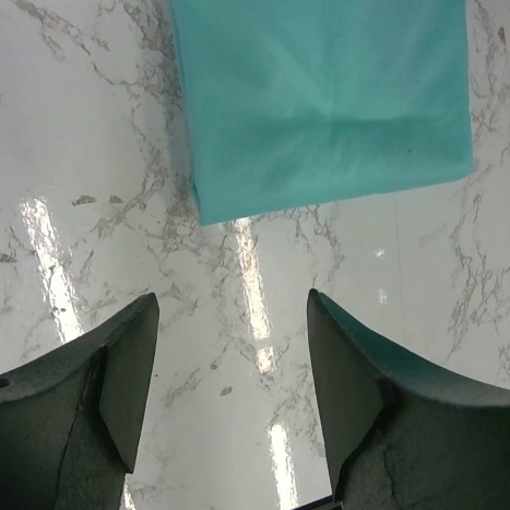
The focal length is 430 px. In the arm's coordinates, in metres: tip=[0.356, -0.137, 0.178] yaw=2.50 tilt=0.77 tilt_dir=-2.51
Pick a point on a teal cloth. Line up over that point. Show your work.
Teal cloth: at (324, 92)
Where the gripper would land: (171, 241)
Offset right in the picture ~ 0.104 m
Offset up in the picture ~ 0.103 m
Picture right, in the arm's axes = (cos(yaw), sin(yaw)) = (cos(2.50), sin(2.50)) = (-0.801, 0.598)
Picture up, in the arm's axes = (-sin(yaw), cos(yaw)) = (-0.598, -0.801)
Move = offset right * picture right + offset up * picture up = 0.104 * (-0.801, 0.598) + 0.103 * (-0.598, -0.801) = (-0.145, -0.020) m
Goal = tip + move = (0.356, -0.137) + (-0.145, -0.020) = (0.211, -0.157) m
Length of the move = sqrt((-0.145)**2 + (-0.020)**2) = 0.146 m
Lined up before the move (within 0.02 m)? 0.146 >= 0.02, so no
